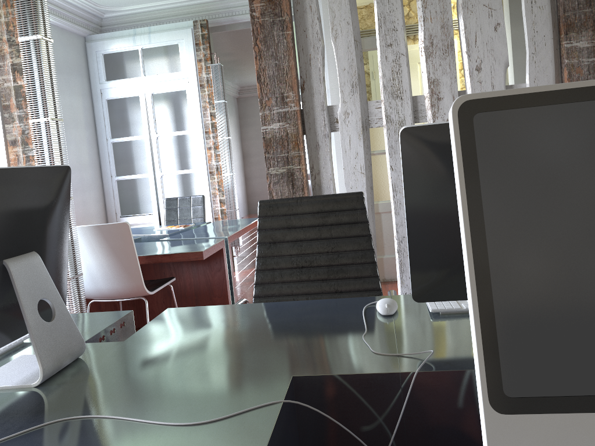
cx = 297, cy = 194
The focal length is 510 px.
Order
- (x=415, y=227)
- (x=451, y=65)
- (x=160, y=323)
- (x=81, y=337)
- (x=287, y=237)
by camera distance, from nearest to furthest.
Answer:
(x=415, y=227) → (x=81, y=337) → (x=160, y=323) → (x=287, y=237) → (x=451, y=65)

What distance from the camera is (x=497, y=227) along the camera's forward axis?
0.53 m

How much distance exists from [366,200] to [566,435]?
180 cm

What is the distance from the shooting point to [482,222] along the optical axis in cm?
53

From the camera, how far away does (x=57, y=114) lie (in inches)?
101

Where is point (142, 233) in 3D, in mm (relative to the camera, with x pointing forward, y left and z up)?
(4576, 1383, -346)

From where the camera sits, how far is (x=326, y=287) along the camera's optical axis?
192 centimetres

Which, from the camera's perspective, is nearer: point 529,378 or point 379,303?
point 529,378

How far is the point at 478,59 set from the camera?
2.17m

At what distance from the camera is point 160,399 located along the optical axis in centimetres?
99

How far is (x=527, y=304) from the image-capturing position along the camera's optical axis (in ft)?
1.70

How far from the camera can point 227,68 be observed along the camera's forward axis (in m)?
9.58

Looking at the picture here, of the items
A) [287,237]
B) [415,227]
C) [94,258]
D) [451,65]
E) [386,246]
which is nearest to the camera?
[415,227]

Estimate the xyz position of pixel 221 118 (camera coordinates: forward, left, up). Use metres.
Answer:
(5.61, 0.83, 0.82)

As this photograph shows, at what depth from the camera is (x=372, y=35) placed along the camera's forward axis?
562 centimetres

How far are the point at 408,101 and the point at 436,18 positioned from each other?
1.20ft

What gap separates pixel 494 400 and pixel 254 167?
1189 centimetres

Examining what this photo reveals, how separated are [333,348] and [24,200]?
80 cm

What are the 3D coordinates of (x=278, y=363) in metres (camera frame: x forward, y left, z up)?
(1.11, 0.04, -0.37)

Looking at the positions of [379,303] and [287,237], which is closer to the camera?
[379,303]

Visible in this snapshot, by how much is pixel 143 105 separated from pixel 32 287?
4844 mm

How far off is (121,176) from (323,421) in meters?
5.27
